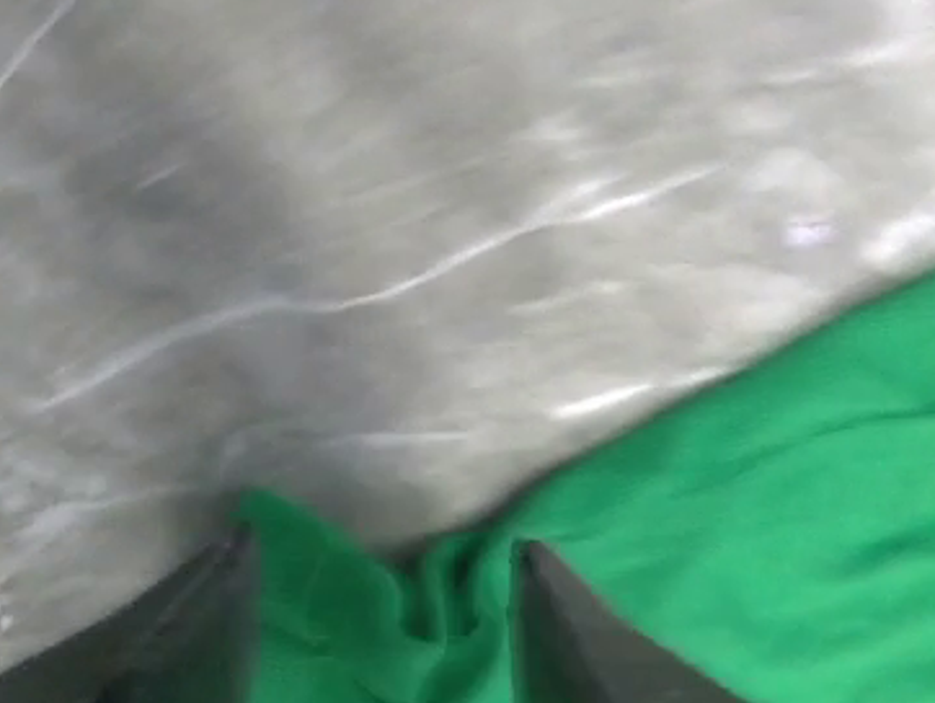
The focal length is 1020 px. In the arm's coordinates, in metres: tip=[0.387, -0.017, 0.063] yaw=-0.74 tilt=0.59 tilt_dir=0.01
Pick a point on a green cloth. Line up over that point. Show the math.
Green cloth: pixel (910, 533)
Going straight down, the gripper lands at: (279, 420)
Offset right in the image ~ 0.173 m
Offset up in the image ~ -0.067 m
Image right, in the arm's axes = (cos(yaw), sin(yaw)) = (cos(-0.74), sin(-0.74)) = (0.738, -0.674)
Image up, in the arm's axes = (-sin(yaw), cos(yaw)) = (0.674, 0.738)
Move = offset right * image right + offset up * image up = 0.173 * (0.738, -0.674) + (-0.067) * (0.674, 0.738) = (0.083, -0.166) m
Target = tip + move = (0.387, -0.017) + (0.083, -0.166) = (0.470, -0.183) m
Length of the move = sqrt(0.083**2 + (-0.166)**2) = 0.186 m
Lined up before moving (within 0.02 m)? 0.186 >= 0.02, so no
